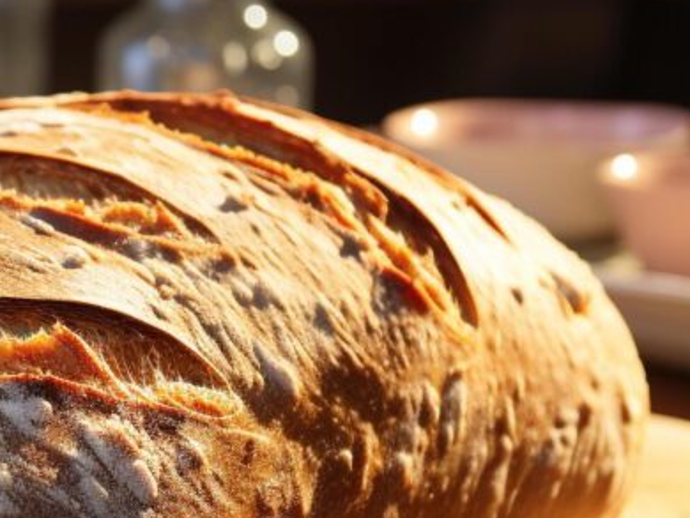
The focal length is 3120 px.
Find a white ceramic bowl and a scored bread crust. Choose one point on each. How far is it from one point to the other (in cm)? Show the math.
White ceramic bowl: pixel (540, 149), depth ≈ 108.4 cm
Scored bread crust: pixel (18, 437), depth ≈ 72.2 cm
Gap across the image ≈ 20.4 cm
Depth gap = 108.4 - 72.2 = 36.2 cm
Straight-line distance = sqrt(gap across the image^2 + depth gap^2) = sqrt(20.4^2 + 36.2^2) = 41.6 cm
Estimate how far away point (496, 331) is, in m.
0.807
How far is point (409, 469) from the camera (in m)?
0.776
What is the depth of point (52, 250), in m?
0.760
